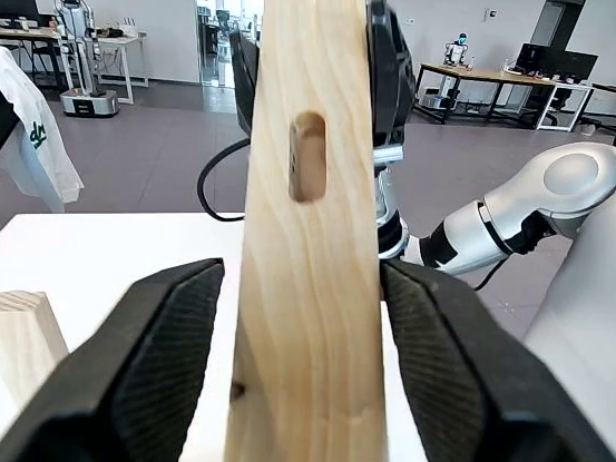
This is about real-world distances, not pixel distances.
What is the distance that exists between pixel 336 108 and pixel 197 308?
0.236 ft

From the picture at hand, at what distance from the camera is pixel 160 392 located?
2.47 inches

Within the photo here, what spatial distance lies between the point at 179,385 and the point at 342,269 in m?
0.047

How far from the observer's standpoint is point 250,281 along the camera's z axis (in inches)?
3.47

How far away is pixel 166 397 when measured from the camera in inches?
2.56

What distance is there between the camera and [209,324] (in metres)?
0.090

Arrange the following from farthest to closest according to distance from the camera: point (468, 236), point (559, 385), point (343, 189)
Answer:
point (468, 236)
point (343, 189)
point (559, 385)

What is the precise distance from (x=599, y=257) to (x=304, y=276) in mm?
330

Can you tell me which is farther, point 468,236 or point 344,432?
point 468,236

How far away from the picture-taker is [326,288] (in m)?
0.087

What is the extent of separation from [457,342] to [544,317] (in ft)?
1.211

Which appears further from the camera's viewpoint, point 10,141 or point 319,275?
point 10,141

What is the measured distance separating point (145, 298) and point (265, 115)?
65 mm

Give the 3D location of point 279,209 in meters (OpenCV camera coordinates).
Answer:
(-0.008, -0.006, 0.095)

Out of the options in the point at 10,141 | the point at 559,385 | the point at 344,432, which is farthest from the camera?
the point at 10,141

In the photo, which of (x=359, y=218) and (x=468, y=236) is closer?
(x=359, y=218)

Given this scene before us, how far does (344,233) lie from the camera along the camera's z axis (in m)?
0.092

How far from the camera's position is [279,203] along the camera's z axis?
0.095 metres

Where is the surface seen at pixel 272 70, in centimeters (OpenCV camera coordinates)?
(-1.2, -5.2, 11.1)

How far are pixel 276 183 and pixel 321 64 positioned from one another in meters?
0.044

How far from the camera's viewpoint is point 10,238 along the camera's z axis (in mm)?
607

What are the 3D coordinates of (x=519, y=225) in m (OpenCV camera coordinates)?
(0.214, -0.005, 0.351)

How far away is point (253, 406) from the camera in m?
0.077
